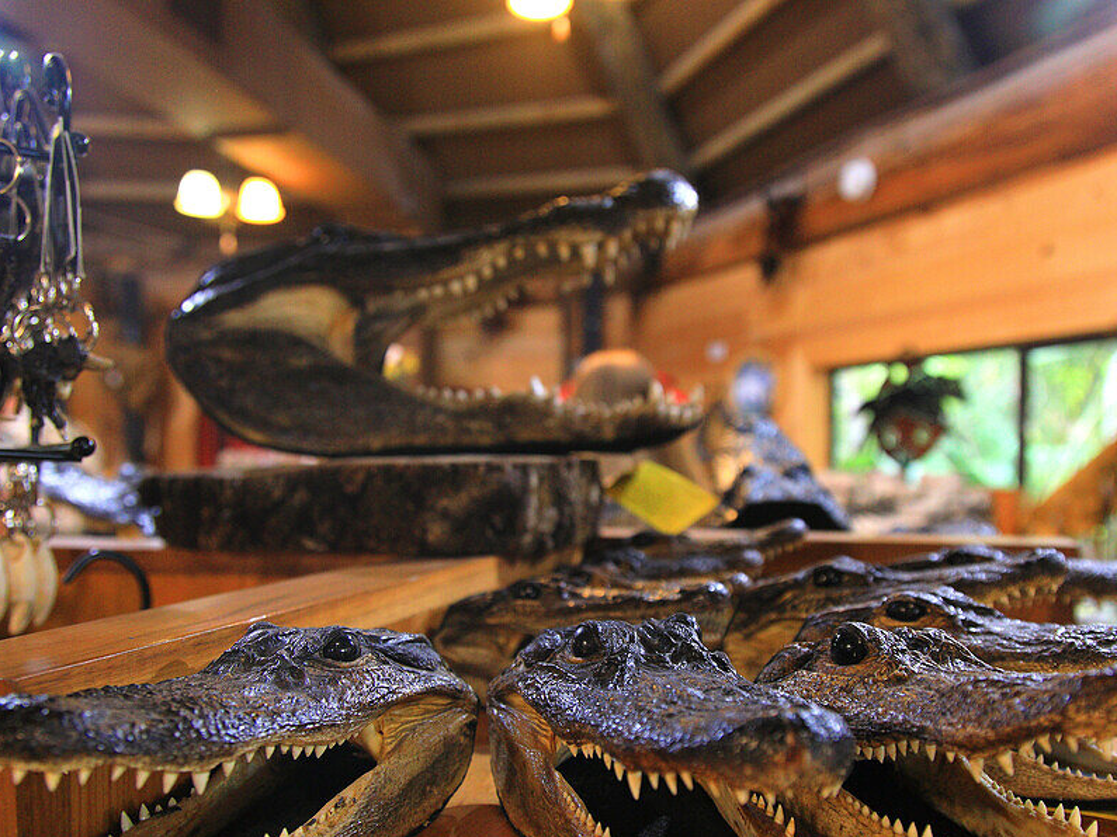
Q: How long is the wooden pedestal block at <385, 504> please (cm)?
A: about 28.9 cm
Q: From the camera, how far is the yellow price tag at <662, 496> (cm)?
A: about 71.8 cm
Q: Can you estimate how wide the open alligator jaw at <399, 288> actually is (cm)?
A: about 14.6 cm
Q: Give me the range from the camera to the open alligator jaw at <399, 288>. [cm]
A: about 67.4 cm
Q: Tell me the width of the yellow price tag at <662, 496> in the real world. [cm]
A: about 4.6 cm
